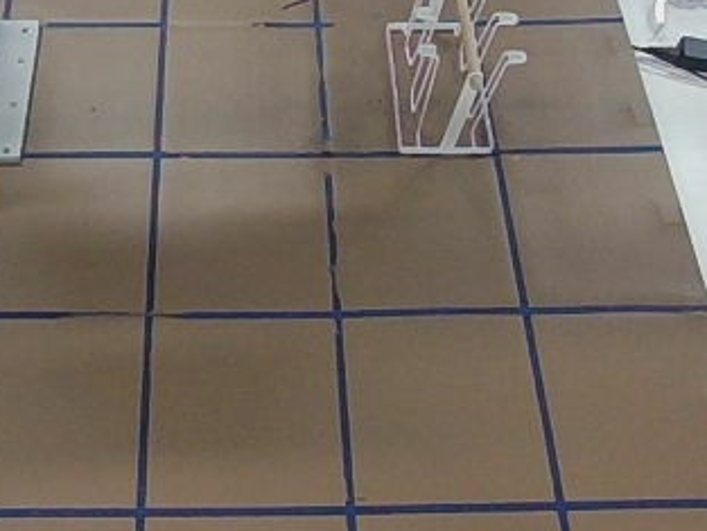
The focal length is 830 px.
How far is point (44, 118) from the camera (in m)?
1.215
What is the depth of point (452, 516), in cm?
93.9
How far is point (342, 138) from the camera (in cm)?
119.0
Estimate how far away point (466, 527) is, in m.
0.933
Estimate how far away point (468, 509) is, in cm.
94.5
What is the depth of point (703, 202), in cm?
122.1
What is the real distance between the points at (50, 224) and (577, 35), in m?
0.838
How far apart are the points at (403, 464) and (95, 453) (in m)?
0.359
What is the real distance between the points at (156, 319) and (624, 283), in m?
0.605
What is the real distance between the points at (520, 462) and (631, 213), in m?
0.384
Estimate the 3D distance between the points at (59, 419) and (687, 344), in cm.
77.7
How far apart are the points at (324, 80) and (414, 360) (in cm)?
44.1
